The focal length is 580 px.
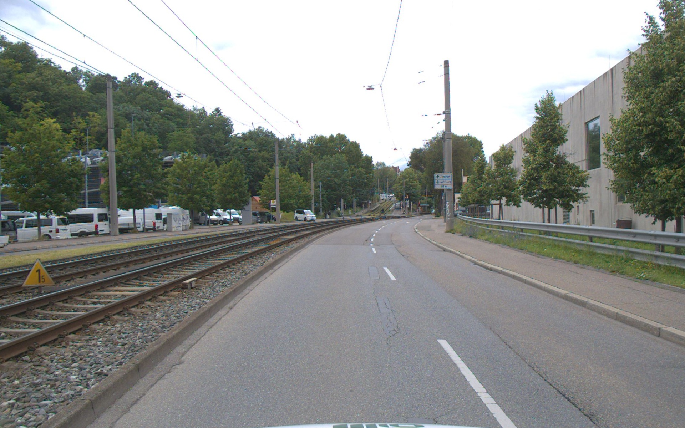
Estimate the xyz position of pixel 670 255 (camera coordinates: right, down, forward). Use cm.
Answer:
(849, 113, 1518)

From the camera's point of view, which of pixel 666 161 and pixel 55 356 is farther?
pixel 666 161

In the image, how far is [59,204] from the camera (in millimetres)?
36190

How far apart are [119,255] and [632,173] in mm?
16423

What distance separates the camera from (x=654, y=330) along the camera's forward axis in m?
7.76

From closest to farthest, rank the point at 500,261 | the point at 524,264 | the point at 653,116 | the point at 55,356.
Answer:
1. the point at 55,356
2. the point at 653,116
3. the point at 524,264
4. the point at 500,261

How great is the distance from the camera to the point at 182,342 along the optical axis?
6548 millimetres

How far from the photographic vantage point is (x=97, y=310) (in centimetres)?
941

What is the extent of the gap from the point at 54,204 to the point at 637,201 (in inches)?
1318

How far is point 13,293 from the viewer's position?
1138 centimetres

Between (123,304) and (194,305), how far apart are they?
1.23 metres

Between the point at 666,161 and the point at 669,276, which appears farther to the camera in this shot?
the point at 666,161

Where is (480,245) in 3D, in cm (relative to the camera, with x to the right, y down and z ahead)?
(587, 146, 2564)

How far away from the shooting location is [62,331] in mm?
7154

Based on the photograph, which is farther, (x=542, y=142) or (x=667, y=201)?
(x=542, y=142)

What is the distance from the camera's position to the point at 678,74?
14.3 metres

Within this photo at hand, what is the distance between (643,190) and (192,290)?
37.1ft

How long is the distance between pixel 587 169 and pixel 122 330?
28477 millimetres

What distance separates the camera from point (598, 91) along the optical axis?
94.2ft

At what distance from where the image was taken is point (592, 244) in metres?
17.1

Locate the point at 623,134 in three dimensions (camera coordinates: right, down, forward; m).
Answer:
(7.45, -1.97, 15.58)

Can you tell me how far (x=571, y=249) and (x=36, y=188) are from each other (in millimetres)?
31347

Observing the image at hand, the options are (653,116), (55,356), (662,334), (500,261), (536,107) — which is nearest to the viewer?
(55,356)
